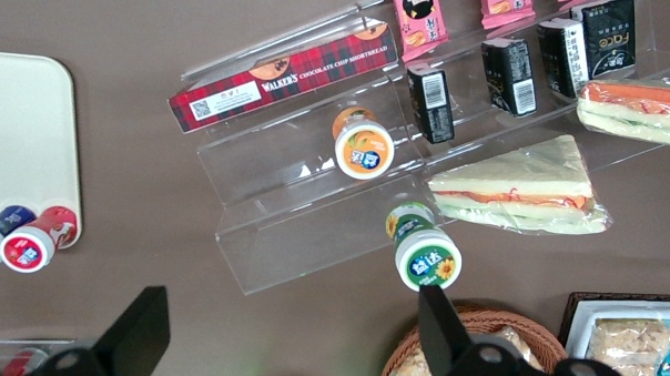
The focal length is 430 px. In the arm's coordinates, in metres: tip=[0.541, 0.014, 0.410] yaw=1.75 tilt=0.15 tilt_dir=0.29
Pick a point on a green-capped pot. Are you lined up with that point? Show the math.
Green-capped pot: at (427, 254)
Where the gripper would land: (311, 98)
Gap right in the image ≈ 0.098 m
Gap up in the image ≈ -0.099 m
Image right, in the arm's axes = (cos(yaw), sin(yaw)) = (cos(1.75), sin(1.75)) = (-0.178, 0.984)
Image up, in the arm's axes = (-sin(yaw), cos(yaw)) = (-0.984, -0.178)
Move = gap right · image right + gap up · image up = 0.098 · (-0.178, 0.984) + (-0.099) · (-0.984, -0.178) = (0.080, 0.114) m
Target = tip + move = (0.541, 0.014) + (0.080, 0.114) = (0.621, 0.128) m
Distance to move = √(0.080² + 0.114²) = 0.139 m
Lined up (within 0.02 m)? 0.139 ≥ 0.02, so no
